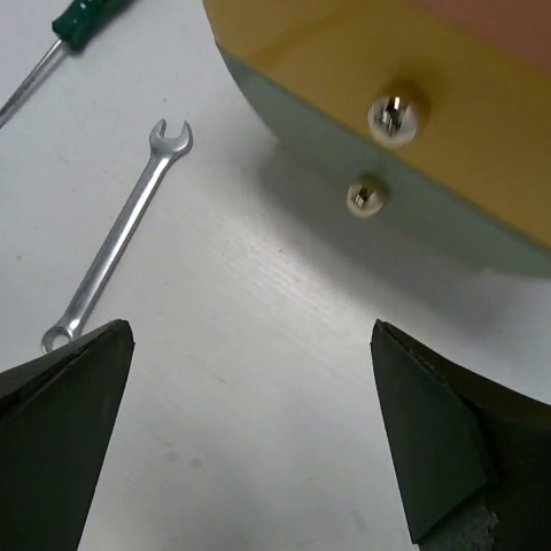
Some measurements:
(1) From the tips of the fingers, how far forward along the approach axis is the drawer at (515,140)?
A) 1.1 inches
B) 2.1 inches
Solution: B
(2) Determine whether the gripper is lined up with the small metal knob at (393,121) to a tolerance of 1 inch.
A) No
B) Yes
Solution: A
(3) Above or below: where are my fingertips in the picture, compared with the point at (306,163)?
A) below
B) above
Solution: A
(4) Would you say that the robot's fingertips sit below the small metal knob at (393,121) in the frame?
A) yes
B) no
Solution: A
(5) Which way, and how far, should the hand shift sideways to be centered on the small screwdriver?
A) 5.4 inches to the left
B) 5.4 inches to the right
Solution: A
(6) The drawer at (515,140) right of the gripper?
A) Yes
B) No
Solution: A
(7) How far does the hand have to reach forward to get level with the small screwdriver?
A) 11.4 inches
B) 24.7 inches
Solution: A
